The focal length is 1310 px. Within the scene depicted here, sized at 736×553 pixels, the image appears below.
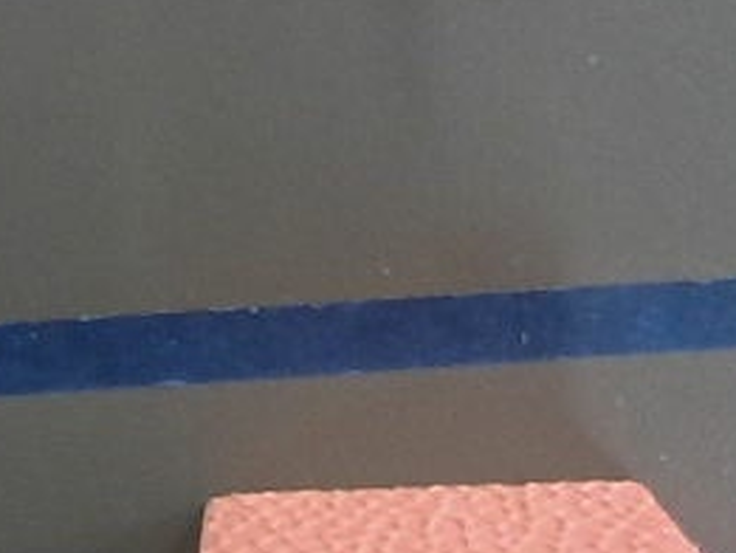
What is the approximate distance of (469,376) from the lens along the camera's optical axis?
0.179 metres

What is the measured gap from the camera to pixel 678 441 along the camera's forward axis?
0.183 m

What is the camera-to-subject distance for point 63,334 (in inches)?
6.87

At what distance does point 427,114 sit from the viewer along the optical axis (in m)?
0.173

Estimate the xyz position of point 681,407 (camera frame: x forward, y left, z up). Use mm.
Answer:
(182, -43, -18)

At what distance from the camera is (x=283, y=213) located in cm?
17.4

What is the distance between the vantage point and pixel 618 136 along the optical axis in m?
0.175

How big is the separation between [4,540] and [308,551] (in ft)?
0.146

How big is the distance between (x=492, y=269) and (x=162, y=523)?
55mm

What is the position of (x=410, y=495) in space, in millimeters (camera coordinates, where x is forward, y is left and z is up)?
(179, -6, -29)

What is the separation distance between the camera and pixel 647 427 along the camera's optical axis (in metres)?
0.182

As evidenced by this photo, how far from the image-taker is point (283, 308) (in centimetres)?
17.6

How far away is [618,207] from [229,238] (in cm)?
5.2

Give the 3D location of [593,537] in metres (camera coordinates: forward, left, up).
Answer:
(0.164, -0.027, -0.031)

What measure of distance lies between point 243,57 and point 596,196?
51 mm

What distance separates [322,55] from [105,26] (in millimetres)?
29

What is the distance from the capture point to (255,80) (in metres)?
0.171
